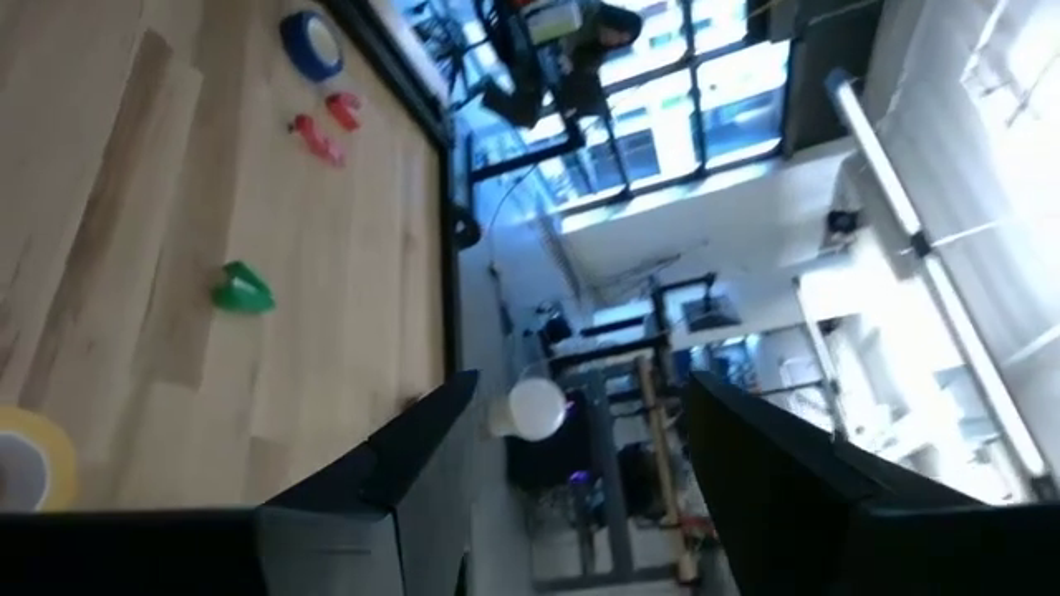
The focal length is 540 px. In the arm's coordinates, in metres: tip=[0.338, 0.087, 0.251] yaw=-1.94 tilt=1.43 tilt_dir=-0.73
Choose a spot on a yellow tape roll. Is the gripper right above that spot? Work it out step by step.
Yellow tape roll: pixel (30, 436)
Going straight down, the gripper lands: left of the image
Gap right in the image ≈ 0.012 m
Gap up in the image ≈ 0.055 m
Image right, in the arm's axes = (cos(yaw), sin(yaw)) = (cos(-1.94), sin(-1.94)) = (-0.361, -0.933)
Image up, in the arm's axes = (-sin(yaw), cos(yaw)) = (0.933, -0.361)
Move = gap right × image right + gap up × image up = 0.012 × (-0.361, -0.933) + 0.055 × (0.933, -0.361) = (0.047, -0.031) m
New position = tip + move = (0.338, 0.087) + (0.047, -0.031) = (0.385, 0.056) m
Distance to move = √(0.047² + (-0.031)²) = 0.056 m
Lined up (within 0.02 m)? 0.056 ≥ 0.02, so no
